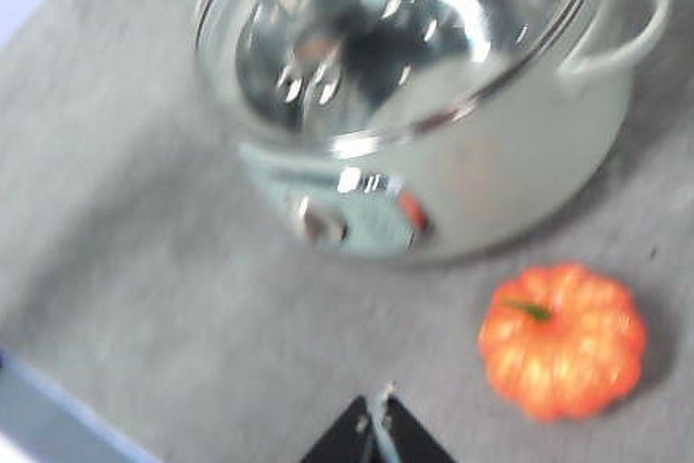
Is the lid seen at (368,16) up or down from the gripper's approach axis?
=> up
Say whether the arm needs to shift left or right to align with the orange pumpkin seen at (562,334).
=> right
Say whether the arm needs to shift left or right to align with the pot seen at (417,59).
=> right
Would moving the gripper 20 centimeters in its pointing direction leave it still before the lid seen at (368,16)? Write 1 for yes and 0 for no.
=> 1
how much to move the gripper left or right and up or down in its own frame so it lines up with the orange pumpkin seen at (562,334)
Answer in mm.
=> right by 93 millimeters, down by 83 millimeters
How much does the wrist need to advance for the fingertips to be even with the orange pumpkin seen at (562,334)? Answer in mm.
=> 205 millimeters
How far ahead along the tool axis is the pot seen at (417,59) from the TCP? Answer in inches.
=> 17.5 inches
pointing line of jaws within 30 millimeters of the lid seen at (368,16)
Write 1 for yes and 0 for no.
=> 0
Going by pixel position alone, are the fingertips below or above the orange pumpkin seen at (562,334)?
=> below
